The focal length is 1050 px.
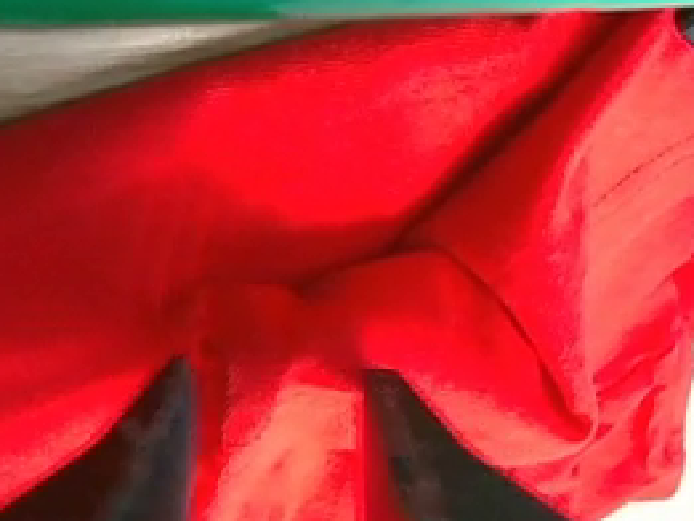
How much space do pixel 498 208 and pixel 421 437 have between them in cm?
7.4

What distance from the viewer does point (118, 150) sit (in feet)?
0.418

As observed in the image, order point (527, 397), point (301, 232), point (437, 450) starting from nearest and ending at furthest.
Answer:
point (437, 450), point (301, 232), point (527, 397)

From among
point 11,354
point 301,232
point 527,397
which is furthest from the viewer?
point 527,397

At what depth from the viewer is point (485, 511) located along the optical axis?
91mm

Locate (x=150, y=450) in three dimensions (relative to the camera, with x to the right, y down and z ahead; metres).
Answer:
(-0.020, 0.019, 0.106)

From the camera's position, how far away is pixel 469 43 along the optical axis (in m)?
0.161

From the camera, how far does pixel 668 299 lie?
0.928 feet

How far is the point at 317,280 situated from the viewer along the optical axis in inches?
6.64

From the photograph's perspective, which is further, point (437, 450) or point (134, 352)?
point (134, 352)

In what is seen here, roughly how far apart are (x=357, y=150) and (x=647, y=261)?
0.122 metres

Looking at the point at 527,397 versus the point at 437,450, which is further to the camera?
the point at 527,397

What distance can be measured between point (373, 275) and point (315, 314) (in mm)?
14

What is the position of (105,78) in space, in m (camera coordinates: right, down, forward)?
(-0.029, -0.022, 0.125)

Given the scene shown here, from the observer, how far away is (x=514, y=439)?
190mm

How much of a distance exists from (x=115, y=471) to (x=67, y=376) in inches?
1.85

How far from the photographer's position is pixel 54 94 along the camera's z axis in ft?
0.397

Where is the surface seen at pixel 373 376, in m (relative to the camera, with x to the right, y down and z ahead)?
(0.003, 0.015, 0.139)

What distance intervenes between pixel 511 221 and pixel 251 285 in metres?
0.047

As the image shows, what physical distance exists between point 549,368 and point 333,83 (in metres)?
0.070

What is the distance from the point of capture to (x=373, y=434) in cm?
12.0

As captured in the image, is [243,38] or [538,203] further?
[538,203]

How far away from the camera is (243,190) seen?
0.483ft
